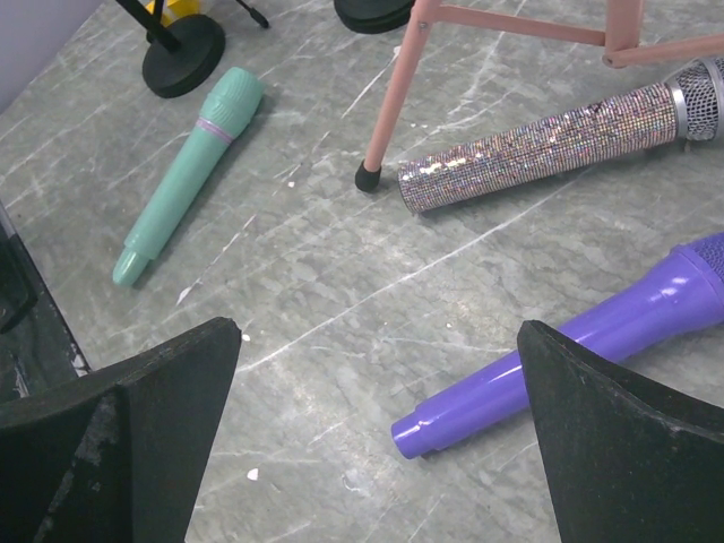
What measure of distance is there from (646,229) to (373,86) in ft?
0.877

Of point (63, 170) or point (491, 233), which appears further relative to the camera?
point (63, 170)

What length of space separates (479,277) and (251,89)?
29.1 cm

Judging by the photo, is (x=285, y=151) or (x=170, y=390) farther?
(x=285, y=151)

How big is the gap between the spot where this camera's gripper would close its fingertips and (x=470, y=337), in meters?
0.201

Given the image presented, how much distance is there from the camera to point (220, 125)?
471 mm

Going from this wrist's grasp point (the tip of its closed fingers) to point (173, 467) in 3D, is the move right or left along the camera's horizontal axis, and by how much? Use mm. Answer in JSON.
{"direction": "left", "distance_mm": 46}

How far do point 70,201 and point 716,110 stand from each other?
626mm

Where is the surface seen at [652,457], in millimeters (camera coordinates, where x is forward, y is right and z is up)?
(70, 43, -28)

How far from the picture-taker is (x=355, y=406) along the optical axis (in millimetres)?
353

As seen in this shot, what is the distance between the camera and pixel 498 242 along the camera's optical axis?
1.148 feet

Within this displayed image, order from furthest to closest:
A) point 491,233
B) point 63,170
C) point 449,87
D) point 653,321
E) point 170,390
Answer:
1. point 63,170
2. point 449,87
3. point 491,233
4. point 653,321
5. point 170,390

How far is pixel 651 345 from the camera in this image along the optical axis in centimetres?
28.6

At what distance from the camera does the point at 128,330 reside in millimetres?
473

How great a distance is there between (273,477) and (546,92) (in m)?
0.359

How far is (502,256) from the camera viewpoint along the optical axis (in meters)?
0.345

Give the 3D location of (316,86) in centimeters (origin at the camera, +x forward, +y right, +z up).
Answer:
(48.4, -4.4, 18.2)

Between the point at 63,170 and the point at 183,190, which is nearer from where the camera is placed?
the point at 183,190

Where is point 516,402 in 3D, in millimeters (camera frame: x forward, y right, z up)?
(283, 91, -77)

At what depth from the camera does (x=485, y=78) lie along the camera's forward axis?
0.403 m

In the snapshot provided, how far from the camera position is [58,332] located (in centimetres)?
51.2

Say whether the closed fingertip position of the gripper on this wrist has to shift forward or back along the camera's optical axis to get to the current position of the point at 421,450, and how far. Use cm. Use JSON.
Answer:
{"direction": "forward", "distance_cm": 15.4}

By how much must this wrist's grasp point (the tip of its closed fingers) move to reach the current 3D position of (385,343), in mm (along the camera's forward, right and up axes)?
(211, 13, -35)

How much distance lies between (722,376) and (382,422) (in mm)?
210

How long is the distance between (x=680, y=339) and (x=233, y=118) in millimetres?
412

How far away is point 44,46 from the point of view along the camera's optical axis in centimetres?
74.4

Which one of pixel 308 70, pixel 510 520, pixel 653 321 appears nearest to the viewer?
pixel 653 321
